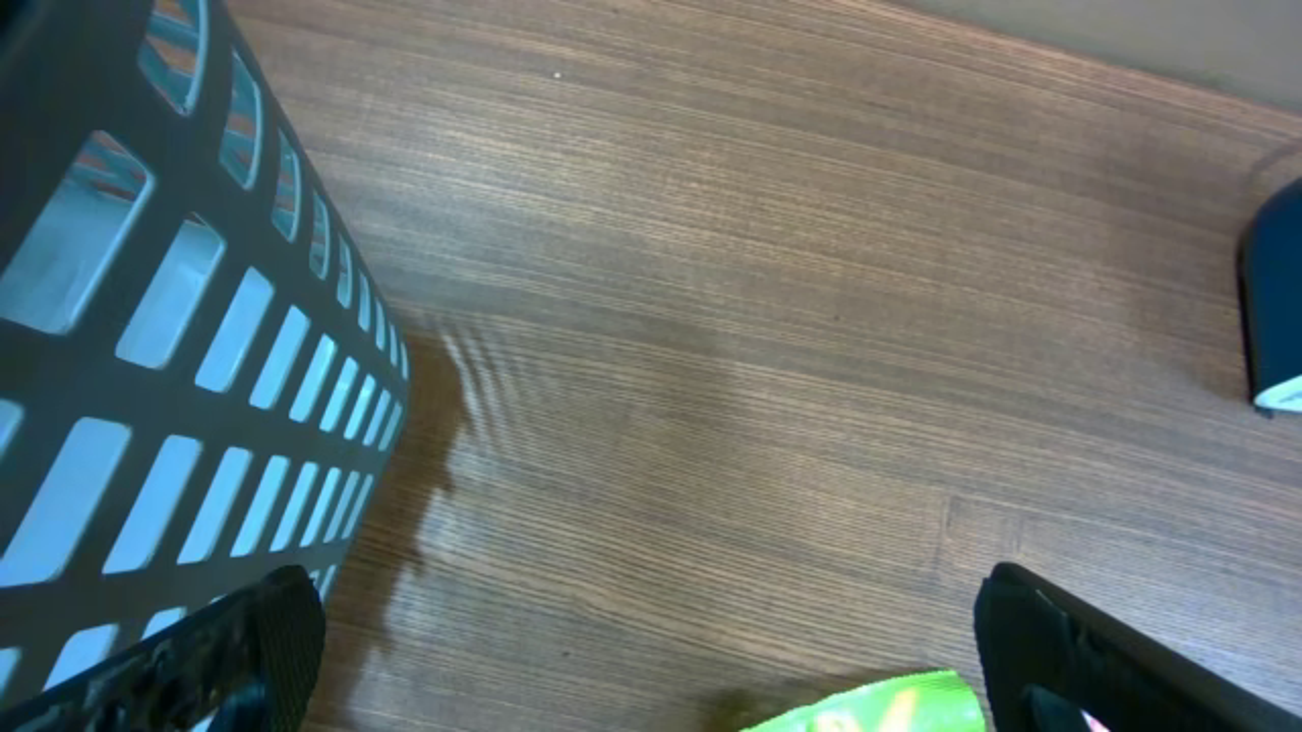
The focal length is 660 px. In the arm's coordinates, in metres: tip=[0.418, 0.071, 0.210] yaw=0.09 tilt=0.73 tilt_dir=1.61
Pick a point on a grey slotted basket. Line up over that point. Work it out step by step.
Grey slotted basket: pixel (210, 405)
Spot straight below the gripper: (625, 566)
Gap right in the picture ≈ -0.094 m
Gap up in the picture ≈ 0.037 m
Picture right, in the arm's axes = (cos(yaw), sin(yaw)) = (cos(0.09), sin(0.09)) = (0.996, 0.090)
Picture up, in the arm's axes = (-sin(yaw), cos(yaw)) = (-0.090, 0.996)
Move = gap right × picture right + gap up × picture up = -0.094 × (0.996, 0.090) + 0.037 × (-0.090, 0.996) = (-0.097, 0.028) m
Goal = tip + move = (0.418, 0.071) + (-0.097, 0.028) = (0.321, 0.099) m
Distance to move = √((-0.097)² + 0.028²) = 0.101 m
Lined up before moving (within 0.02 m)? 0.101 ≥ 0.02, so no
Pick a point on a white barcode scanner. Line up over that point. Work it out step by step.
White barcode scanner: pixel (1272, 236)
Spot straight below the gripper: (625, 566)
Gap right in the picture ≈ 0.333 m
Gap up in the picture ≈ 0.166 m
Picture right, in the arm's axes = (cos(yaw), sin(yaw)) = (cos(0.09), sin(0.09)) = (0.996, 0.090)
Picture up, in the arm's axes = (-sin(yaw), cos(yaw)) = (-0.090, 0.996)
Move = gap right × picture right + gap up × picture up = 0.333 × (0.996, 0.090) + 0.166 × (-0.090, 0.996) = (0.317, 0.195) m
Goal = tip + move = (0.418, 0.071) + (0.317, 0.195) = (0.735, 0.266) m
Distance to move = √(0.317² + 0.195²) = 0.372 m
Lined up before moving (within 0.02 m)? 0.372 ≥ 0.02, so no
